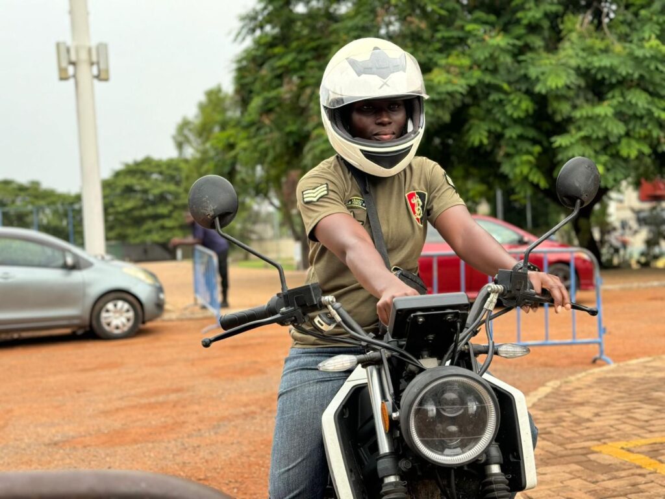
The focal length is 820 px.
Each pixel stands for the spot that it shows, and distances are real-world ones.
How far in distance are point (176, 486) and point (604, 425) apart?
16.8 feet

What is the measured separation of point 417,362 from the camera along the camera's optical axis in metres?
2.07

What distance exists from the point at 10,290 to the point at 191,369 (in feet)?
12.0

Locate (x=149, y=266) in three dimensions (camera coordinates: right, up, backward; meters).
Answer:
(-10.16, -0.92, -45.75)

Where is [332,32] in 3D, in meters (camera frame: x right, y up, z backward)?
(0.01, 4.99, -18.95)

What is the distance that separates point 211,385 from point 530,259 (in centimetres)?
529

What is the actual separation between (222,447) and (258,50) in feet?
52.4

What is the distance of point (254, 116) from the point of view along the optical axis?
19781 millimetres

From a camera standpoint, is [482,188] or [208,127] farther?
[208,127]

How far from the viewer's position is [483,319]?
7.36 ft

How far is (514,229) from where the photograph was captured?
14.5m

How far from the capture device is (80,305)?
11672 millimetres

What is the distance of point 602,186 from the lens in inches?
691

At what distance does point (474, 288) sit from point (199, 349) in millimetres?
4893

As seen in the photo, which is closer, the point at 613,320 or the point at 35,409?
the point at 35,409

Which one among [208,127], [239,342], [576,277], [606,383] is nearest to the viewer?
[606,383]

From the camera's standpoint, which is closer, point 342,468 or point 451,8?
point 342,468

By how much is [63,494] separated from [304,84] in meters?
18.3

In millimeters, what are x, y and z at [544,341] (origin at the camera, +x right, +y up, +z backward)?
(2199, -953, -8539)

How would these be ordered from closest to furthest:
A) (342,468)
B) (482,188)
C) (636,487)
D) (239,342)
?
(342,468) < (636,487) < (239,342) < (482,188)

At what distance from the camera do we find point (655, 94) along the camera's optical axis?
16.5 meters

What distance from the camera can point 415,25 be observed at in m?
17.3

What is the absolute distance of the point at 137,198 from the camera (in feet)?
206
